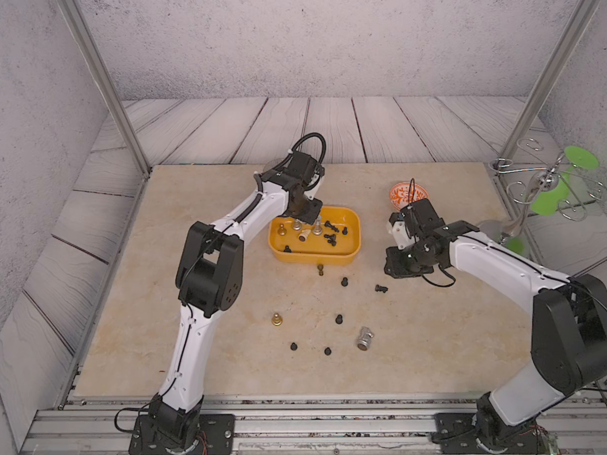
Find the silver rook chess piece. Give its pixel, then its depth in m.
(365, 335), 0.869 m
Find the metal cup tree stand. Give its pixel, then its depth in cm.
(555, 186), 82.1 cm
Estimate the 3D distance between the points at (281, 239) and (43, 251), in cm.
55.1
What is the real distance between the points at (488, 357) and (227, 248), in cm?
66.3
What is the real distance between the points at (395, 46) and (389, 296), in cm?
63.8
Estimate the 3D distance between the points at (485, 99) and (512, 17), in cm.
23.9
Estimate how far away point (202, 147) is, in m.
1.21
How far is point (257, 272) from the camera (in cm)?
99.5
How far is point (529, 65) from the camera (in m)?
1.00
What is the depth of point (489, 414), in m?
0.66
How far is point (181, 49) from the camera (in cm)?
96.9
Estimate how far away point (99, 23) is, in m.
0.91
